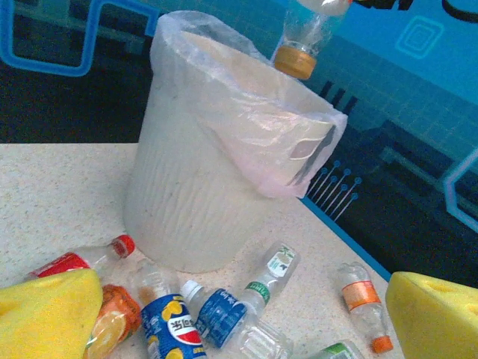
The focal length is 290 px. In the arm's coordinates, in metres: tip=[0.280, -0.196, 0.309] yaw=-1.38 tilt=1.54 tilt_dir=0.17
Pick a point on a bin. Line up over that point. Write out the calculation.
Bin: pixel (180, 194)
Going straight down, the gripper lands: below the image
Error right in the image: about -0.022 m
Error up in the image: about 0.255 m
Image right, in the arm's axes = (cos(yaw), sin(yaw)) = (cos(-1.38), sin(-1.38)) = (0.190, -0.982)
Image up, in the arm's axes = (-sin(yaw), cos(yaw)) = (0.982, 0.190)
Move = error right * image right + error up * image up = -0.022 * (0.190, -0.982) + 0.255 * (0.982, 0.190) = (0.246, 0.070) m
Goal = tip + move = (0.280, -0.196) + (0.246, 0.070) = (0.526, -0.126) m
Distance to move = sqrt(0.246^2 + 0.070^2) = 0.256 m
Lined up to begin with (within 0.02 m)? 0.256 >= 0.02, so no
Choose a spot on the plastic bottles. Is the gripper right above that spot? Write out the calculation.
Plastic bottles: pixel (220, 315)
Going straight down, the gripper lands: below the image
Error right in the image: about 0.078 m
Error up in the image: about 0.166 m
Image right, in the arm's axes = (cos(yaw), sin(yaw)) = (cos(-1.38), sin(-1.38)) = (0.190, -0.982)
Image up, in the arm's axes = (-sin(yaw), cos(yaw)) = (0.982, 0.190)
Move = error right * image right + error up * image up = 0.078 * (0.190, -0.982) + 0.166 * (0.982, 0.190) = (0.178, -0.045) m
Goal = tip + move = (0.280, -0.196) + (0.178, -0.045) = (0.458, -0.241) m
Distance to move = sqrt(0.178^2 + (-0.045)^2) = 0.184 m
Lined up (within 0.02 m)? 0.184 >= 0.02, so no
